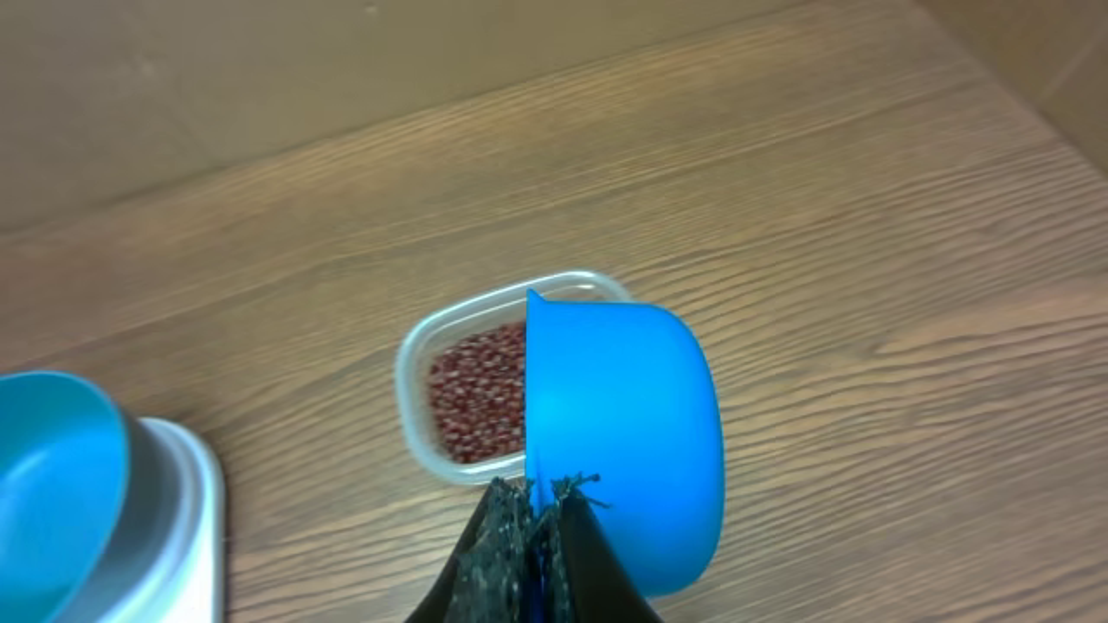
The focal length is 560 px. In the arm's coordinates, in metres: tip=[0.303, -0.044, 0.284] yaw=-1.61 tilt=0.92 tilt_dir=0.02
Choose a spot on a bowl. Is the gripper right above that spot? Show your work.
Bowl: pixel (490, 310)
Where the gripper would land: (587, 581)
Offset right in the picture: about -0.059 m
Offset up in the picture: about 0.163 m
Picture right, in the arm's axes = (cos(yaw), sin(yaw)) = (cos(-1.61), sin(-1.61)) = (-0.039, -0.999)
Picture up, in the arm's axes = (-sin(yaw), cos(yaw)) = (0.999, -0.039)
Move = offset right * picture right + offset up * picture up = -0.059 * (-0.039, -0.999) + 0.163 * (0.999, -0.039) = (0.165, 0.053) m
Goal = tip + move = (0.303, -0.044) + (0.165, 0.053) = (0.468, 0.009) m
Length of the move = sqrt(0.165^2 + 0.053^2) = 0.173 m
Lined up (within 0.02 m)? 0.173 >= 0.02, so no
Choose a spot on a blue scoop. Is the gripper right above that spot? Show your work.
Blue scoop: pixel (620, 391)
Where the gripper would land: (587, 581)
Offset right in the picture: about 0.013 m
Offset up in the picture: about 0.022 m
Picture right, in the arm's axes = (cos(yaw), sin(yaw)) = (cos(-1.61), sin(-1.61)) = (-0.039, -0.999)
Picture up, in the arm's axes = (-sin(yaw), cos(yaw)) = (0.999, -0.039)
Move = offset right * picture right + offset up * picture up = 0.013 * (-0.039, -0.999) + 0.022 * (0.999, -0.039) = (0.021, -0.014) m
Goal = tip + move = (0.303, -0.044) + (0.021, -0.014) = (0.324, -0.058) m
Length of the move = sqrt(0.021^2 + (-0.014)^2) = 0.025 m
Lined up (within 0.02 m)? 0.025 >= 0.02, so no
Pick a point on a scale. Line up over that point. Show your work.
Scale: pixel (167, 589)
Where the gripper would land: (587, 581)
Offset right in the picture: about -0.264 m
Offset up in the picture: about -0.007 m
Picture right, in the arm's axes = (cos(yaw), sin(yaw)) = (cos(-1.61), sin(-1.61)) = (-0.039, -0.999)
Picture up, in the arm's axes = (-sin(yaw), cos(yaw)) = (0.999, -0.039)
Move = offset right * picture right + offset up * picture up = -0.264 * (-0.039, -0.999) + (-0.007) * (0.999, -0.039) = (0.003, 0.264) m
Goal = tip + move = (0.303, -0.044) + (0.003, 0.264) = (0.306, 0.220) m
Length of the move = sqrt(0.003^2 + 0.264^2) = 0.264 m
Lined up before moving (within 0.02 m)? 0.264 >= 0.02, so no
